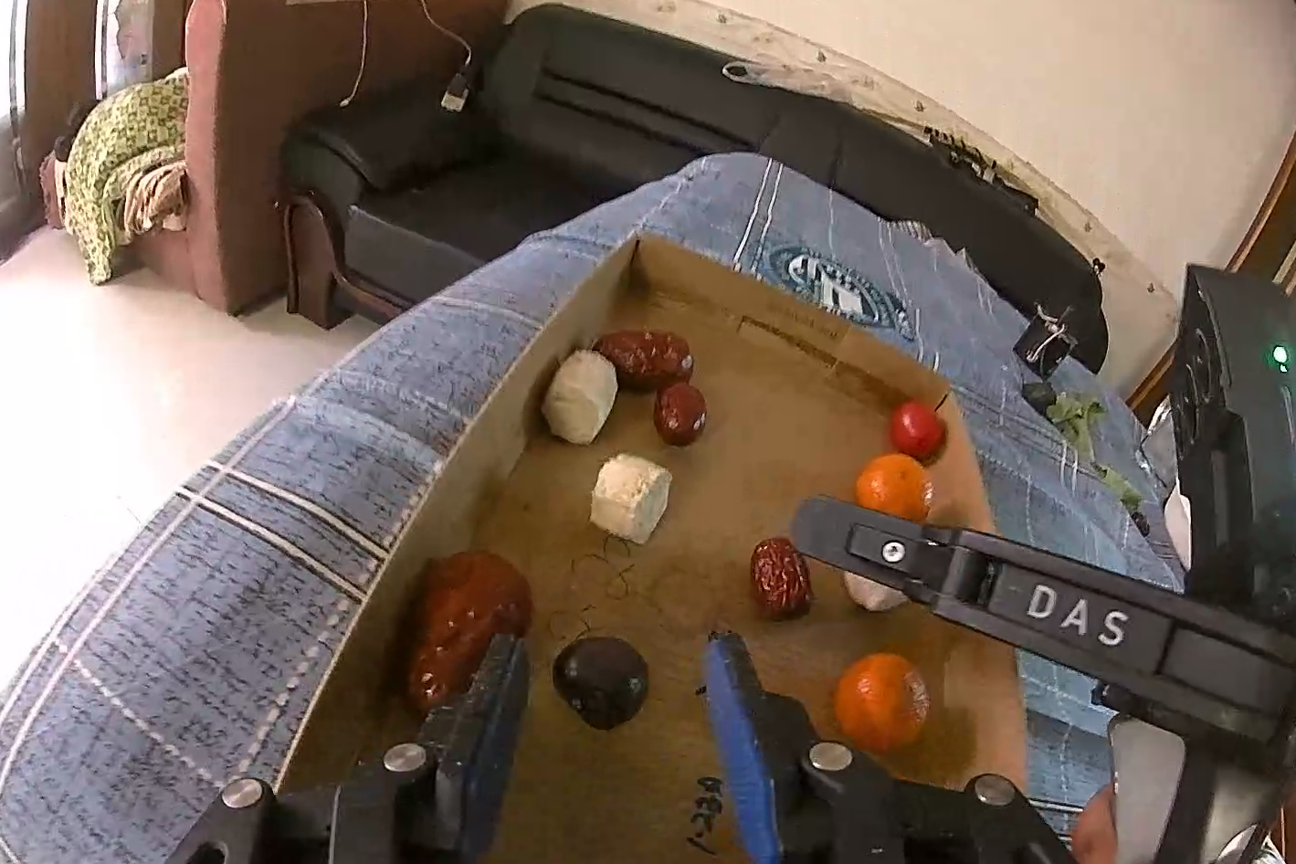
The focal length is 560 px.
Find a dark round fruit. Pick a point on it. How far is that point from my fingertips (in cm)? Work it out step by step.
Where the fingertips would meet: at (617, 649), depth ≈ 13.1 cm
Dark round fruit: at (598, 677), depth ≈ 14.0 cm
Ahead = object depth - fingertip depth = 14.0 - 13.1 = 0.9 cm
Right of the fingertips ≈ -0.5 cm
Down from the fingertips ≈ 1.0 cm
Total distance = √(ahead² + right² + down²) = √(0.9² + (-0.5)² + 1.0²) = 1.4 cm
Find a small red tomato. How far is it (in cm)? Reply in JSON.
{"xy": [918, 429], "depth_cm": 26.9}
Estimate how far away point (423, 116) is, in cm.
107.9
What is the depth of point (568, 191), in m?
1.223
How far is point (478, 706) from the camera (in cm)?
9.6
